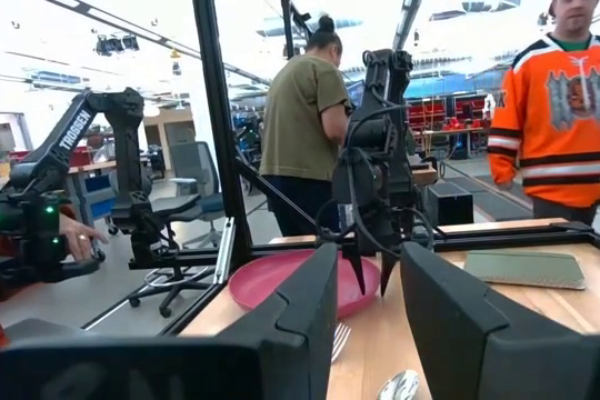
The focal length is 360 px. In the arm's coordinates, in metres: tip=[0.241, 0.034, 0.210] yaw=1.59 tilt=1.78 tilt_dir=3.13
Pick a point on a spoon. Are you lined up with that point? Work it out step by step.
Spoon: at (405, 385)
Where the gripper would land if lowered straight down: below the image
Offset right in the image ≈ 0.032 m
Offset up in the image ≈ 0.215 m
Image right, in the arm's axes = (cos(yaw), sin(yaw)) = (cos(1.59), sin(1.59)) = (-0.019, 1.000)
Image up, in the arm's axes = (-sin(yaw), cos(yaw)) = (-1.000, -0.019)
Move = offset right × image right + offset up × image up = 0.032 × (-0.019, 1.000) + 0.215 × (-1.000, -0.019) = (-0.216, 0.028) m
New position = tip + move = (0.241, 0.034) + (-0.216, 0.028) = (0.025, 0.062) m
Distance to move = √((-0.216)² + 0.028²) = 0.218 m
Lined up (within 0.02 m)? 0.218 ≥ 0.02, so no
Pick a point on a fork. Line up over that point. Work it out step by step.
Fork: at (343, 329)
Where the gripper would land if lowered straight down: below the image
Offset right in the image ≈ -0.028 m
Offset up in the image ≈ 0.351 m
Image right, in the arm's axes = (cos(yaw), sin(yaw)) = (cos(1.59), sin(1.59)) = (-0.019, 1.000)
Image up, in the arm's axes = (-sin(yaw), cos(yaw)) = (-1.000, -0.019)
Move = offset right × image right + offset up × image up = -0.028 × (-0.019, 1.000) + 0.351 × (-1.000, -0.019) = (-0.350, -0.035) m
New position = tip + move = (0.241, 0.034) + (-0.350, -0.035) = (-0.109, -0.001) m
Distance to move = √((-0.350)² + (-0.035)²) = 0.352 m
Lined up before the move (within 0.02 m)? 0.352 ≥ 0.02, so no
